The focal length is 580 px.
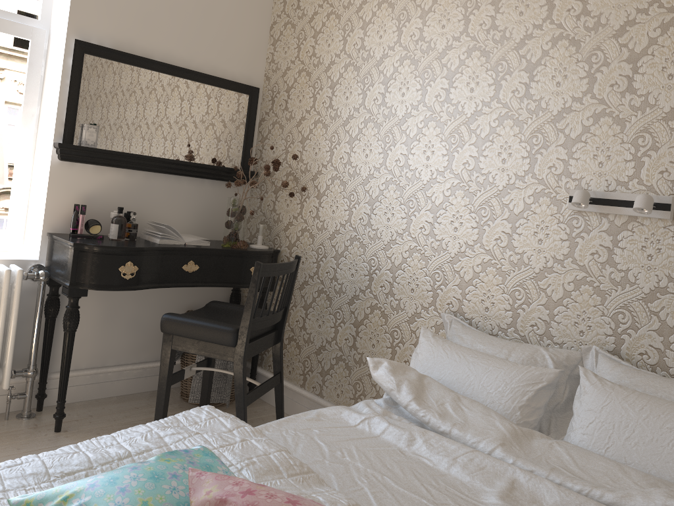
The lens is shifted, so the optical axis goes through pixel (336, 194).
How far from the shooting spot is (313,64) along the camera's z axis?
3.14 metres

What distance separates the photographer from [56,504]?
36.7 inches

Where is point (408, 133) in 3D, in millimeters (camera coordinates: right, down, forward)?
(321, -274, 2611)

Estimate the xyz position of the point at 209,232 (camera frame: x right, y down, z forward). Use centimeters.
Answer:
(-72, 22, 330)

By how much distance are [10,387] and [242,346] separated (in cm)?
113

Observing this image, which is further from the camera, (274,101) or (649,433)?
(274,101)

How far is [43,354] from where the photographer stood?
2.68 metres

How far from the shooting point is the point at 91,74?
2.78 metres

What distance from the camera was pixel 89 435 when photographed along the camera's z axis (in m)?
2.50

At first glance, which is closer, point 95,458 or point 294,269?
point 95,458

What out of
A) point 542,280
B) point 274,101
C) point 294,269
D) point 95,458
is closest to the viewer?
point 95,458

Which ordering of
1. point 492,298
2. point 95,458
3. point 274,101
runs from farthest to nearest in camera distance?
1. point 274,101
2. point 492,298
3. point 95,458

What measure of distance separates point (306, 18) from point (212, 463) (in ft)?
8.54

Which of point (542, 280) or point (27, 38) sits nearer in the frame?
point (542, 280)

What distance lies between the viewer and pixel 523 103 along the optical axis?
7.25 feet

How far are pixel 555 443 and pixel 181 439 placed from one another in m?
0.97

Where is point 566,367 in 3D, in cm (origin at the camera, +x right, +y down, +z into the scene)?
(75, 57, 190)

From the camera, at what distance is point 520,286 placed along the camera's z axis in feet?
7.05

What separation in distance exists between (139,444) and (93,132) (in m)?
1.83

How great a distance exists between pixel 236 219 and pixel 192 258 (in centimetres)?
37

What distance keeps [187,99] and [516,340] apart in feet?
6.76

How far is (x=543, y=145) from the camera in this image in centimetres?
214

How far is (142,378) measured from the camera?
3069mm
